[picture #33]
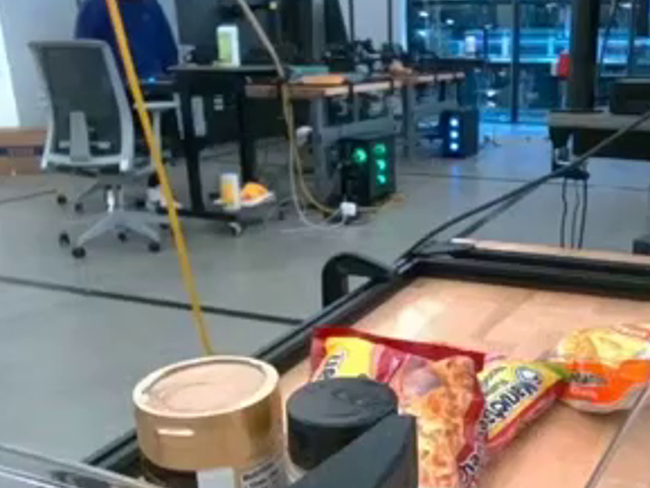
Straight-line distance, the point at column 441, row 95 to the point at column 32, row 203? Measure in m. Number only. 3.06
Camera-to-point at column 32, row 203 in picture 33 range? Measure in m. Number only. 5.39
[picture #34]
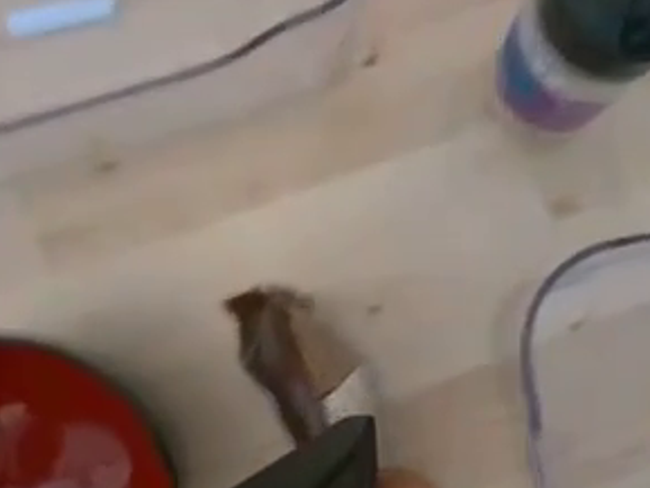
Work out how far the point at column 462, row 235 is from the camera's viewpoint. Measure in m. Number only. 0.30
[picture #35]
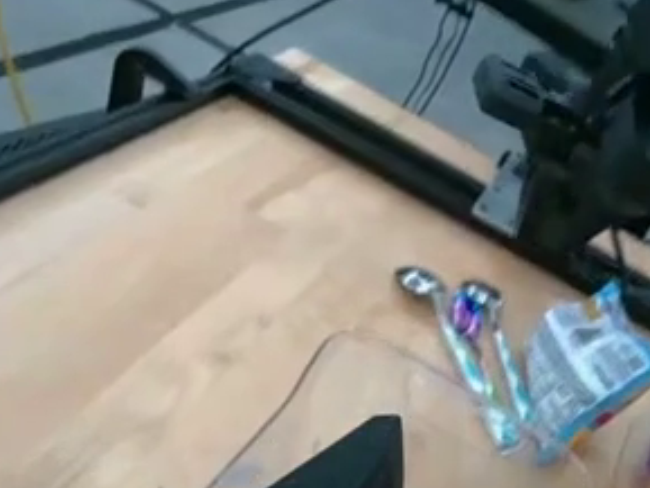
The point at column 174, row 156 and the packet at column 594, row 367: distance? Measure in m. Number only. 0.40
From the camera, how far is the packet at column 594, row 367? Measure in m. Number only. 0.51
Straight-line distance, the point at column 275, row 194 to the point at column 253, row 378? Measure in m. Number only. 0.22
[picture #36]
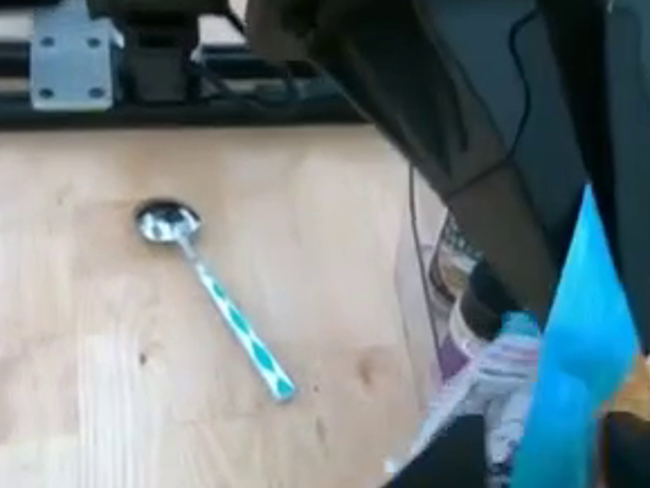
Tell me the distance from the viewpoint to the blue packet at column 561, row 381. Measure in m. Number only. 0.10
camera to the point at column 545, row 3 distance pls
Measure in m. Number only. 0.11
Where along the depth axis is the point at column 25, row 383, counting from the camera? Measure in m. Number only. 0.43
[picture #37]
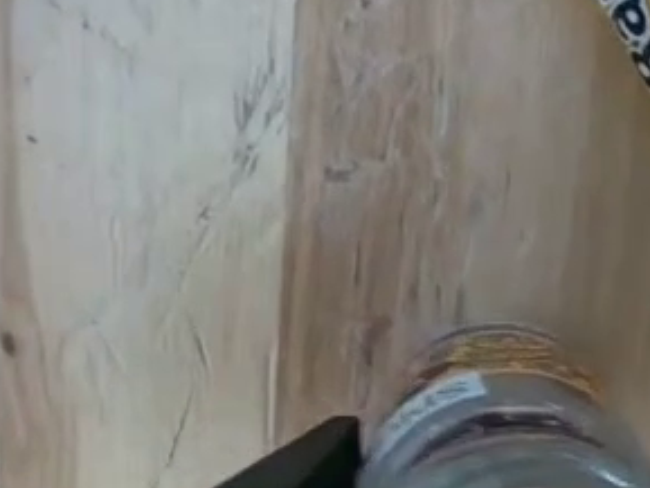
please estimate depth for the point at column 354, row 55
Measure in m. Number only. 0.12
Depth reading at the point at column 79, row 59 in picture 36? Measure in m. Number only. 0.57
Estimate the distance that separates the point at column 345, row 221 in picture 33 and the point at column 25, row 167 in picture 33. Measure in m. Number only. 2.73
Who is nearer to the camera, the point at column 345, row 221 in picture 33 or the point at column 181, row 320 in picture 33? point at column 181, row 320 in picture 33
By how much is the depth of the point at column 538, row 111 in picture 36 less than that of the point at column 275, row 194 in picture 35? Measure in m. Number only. 0.59
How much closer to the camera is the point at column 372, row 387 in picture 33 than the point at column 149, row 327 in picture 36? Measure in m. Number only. 0.18
